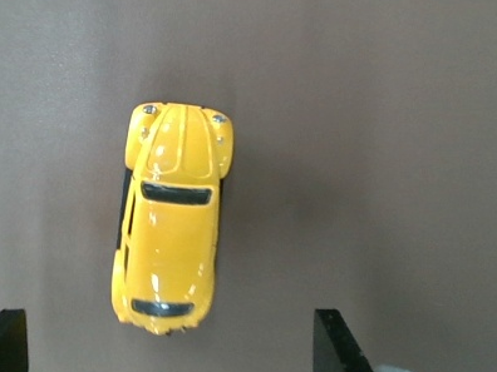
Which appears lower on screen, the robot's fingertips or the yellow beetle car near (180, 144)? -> The robot's fingertips.
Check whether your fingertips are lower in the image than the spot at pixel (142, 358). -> No.
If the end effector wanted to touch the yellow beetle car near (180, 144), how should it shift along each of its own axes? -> Right: 0.1 cm; up: 5.4 cm; forward: 4.4 cm.
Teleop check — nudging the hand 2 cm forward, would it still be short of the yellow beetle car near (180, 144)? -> Yes.
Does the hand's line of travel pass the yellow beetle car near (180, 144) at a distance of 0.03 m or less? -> No.
